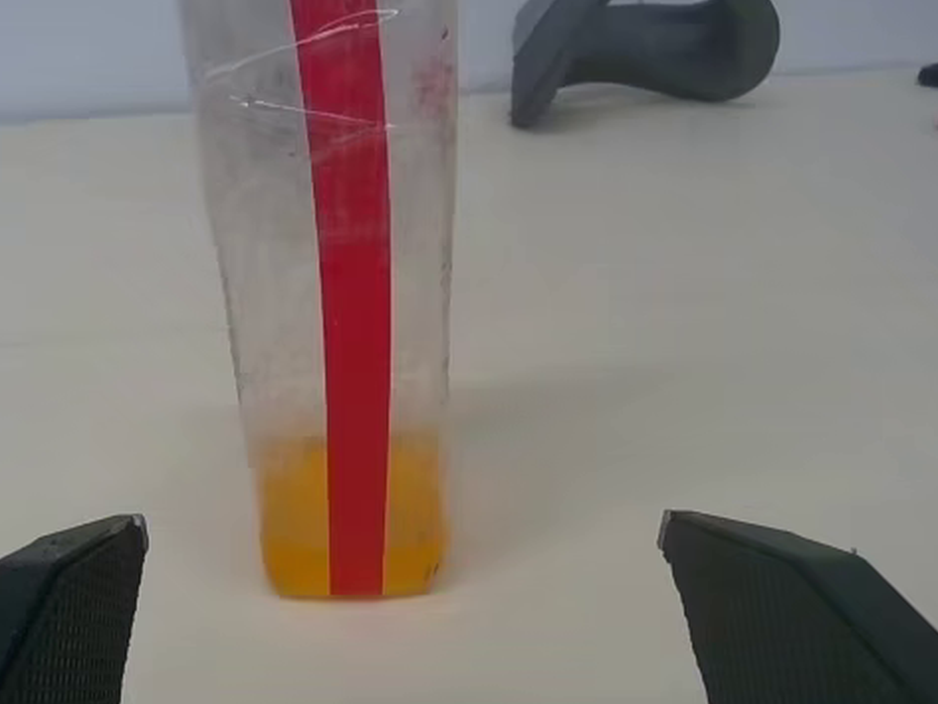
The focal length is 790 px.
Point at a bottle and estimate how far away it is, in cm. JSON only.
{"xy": [340, 290], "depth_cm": 14.9}
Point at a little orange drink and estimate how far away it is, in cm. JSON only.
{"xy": [306, 538], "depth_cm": 17.6}
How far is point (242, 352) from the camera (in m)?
0.160
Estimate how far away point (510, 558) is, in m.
0.191
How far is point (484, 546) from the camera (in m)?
0.196
